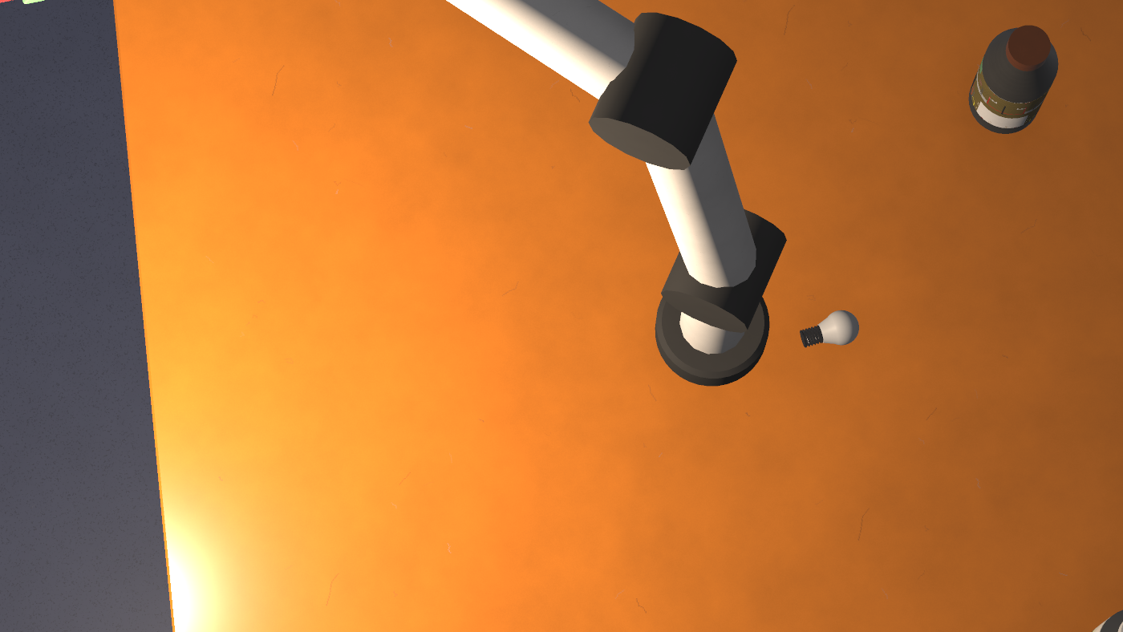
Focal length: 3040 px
the bottle at (x=1013, y=79) distance from viewpoint: 2.17 m.
the bulb at (x=833, y=330) distance to camera: 2.21 m.
3D dist the bottle at (x=1013, y=79) to the bulb at (x=833, y=330): 0.22 m.
distance between the spot at (x=617, y=89) and the spot at (x=671, y=342): 0.51 m.
more distant: the spot at (x=687, y=73) or the spot at (x=740, y=366): The spot at (x=740, y=366).
the spot at (x=220, y=188) or the spot at (x=617, y=89) farther away: The spot at (x=220, y=188).
estimated depth of the spot at (x=747, y=274): 2.01 m.
